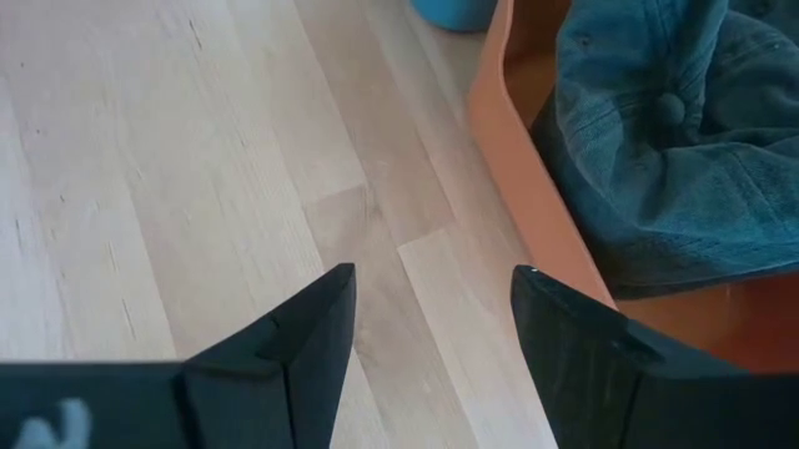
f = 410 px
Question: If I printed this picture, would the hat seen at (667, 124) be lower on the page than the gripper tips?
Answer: No

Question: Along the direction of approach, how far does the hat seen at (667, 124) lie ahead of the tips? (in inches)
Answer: 3.7 in

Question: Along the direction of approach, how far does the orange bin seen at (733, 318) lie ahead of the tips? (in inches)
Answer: 6.1 in

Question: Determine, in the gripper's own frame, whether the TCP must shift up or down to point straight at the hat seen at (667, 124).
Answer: Up

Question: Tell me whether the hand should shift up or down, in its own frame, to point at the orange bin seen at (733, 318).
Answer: Down

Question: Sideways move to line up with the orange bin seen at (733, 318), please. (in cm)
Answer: Right: 23.3 cm

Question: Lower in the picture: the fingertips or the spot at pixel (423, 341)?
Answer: The spot at pixel (423, 341)

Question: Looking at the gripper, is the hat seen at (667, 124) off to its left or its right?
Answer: Right

